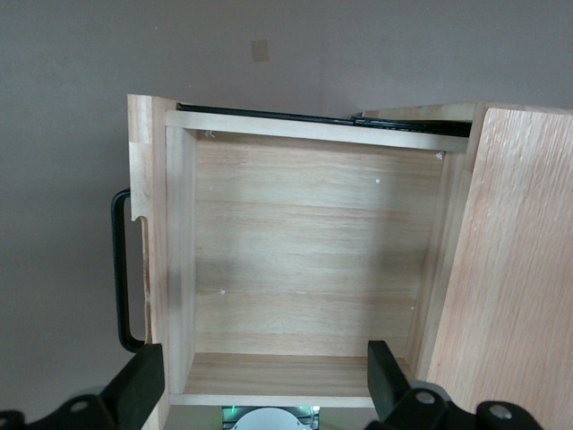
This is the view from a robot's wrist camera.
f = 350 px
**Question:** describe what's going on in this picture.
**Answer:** a light wooden drawer is pulled open from a wooden cabinet, seen from above, with nothing stored in it. it has a black handle on its front and a dark metal slide along one side. black gripper fingers show at the bottom of the view, and the surface behind is plain grey.

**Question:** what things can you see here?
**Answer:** open wooden drawer, wooden cabinet, black handle, dark slide rail, black gripper fingers, round white object, grey surface

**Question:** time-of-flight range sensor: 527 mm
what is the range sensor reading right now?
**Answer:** the time-of-flight range sensor reads 527 mm.

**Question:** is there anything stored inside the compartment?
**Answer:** no, it's empty

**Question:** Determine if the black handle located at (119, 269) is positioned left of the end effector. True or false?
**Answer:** True.

